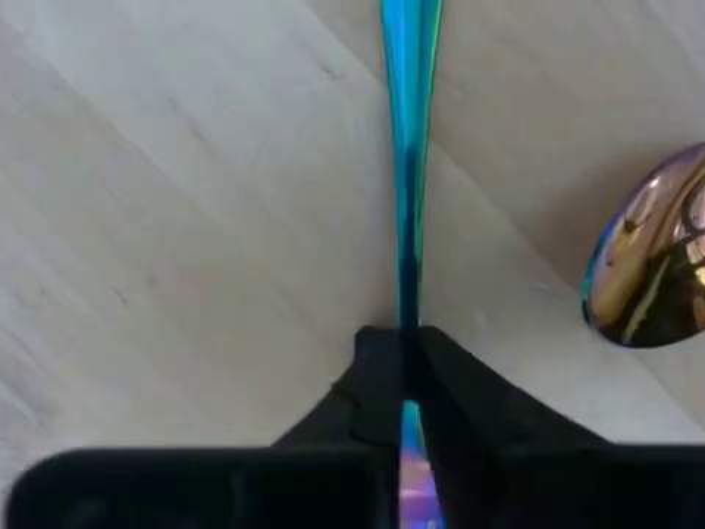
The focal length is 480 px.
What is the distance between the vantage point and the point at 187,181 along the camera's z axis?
0.346 feet

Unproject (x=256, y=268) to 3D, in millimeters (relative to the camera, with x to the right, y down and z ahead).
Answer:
(-22, 1, 108)

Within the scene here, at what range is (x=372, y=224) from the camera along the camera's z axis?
0.339 feet

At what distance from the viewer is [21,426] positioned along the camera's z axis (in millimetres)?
124

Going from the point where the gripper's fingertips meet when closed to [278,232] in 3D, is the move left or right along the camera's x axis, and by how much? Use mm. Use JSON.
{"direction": "left", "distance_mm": 30}

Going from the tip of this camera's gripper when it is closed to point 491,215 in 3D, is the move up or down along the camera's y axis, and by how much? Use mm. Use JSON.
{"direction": "up", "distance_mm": 31}

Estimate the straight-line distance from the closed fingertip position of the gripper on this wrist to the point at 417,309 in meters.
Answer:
0.01

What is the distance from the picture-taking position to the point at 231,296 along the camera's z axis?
0.11m

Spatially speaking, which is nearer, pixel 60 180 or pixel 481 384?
pixel 481 384

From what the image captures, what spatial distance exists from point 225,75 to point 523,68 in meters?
0.06

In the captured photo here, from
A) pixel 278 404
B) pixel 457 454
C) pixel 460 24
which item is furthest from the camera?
pixel 278 404

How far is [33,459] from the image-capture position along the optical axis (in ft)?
0.41

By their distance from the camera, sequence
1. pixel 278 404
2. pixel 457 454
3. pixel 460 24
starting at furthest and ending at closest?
pixel 278 404 > pixel 460 24 > pixel 457 454

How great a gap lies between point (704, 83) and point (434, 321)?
0.07 metres

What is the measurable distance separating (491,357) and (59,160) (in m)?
0.11

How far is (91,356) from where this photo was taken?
0.385 feet

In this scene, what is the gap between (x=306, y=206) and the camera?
104 millimetres

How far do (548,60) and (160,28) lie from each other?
7.9 cm

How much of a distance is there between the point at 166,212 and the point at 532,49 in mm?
84

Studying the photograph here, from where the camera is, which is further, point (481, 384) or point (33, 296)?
point (33, 296)

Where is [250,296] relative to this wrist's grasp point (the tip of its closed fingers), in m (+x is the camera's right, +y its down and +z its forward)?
(-0.037, -0.013, 0.001)

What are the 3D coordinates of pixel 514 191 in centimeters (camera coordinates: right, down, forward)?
(3.4, -1.5, 9.9)

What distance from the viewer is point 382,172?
3.97 inches

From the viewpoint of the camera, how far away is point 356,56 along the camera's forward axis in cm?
9.6

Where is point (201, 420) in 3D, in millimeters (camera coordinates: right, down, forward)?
(-37, 39, 118)
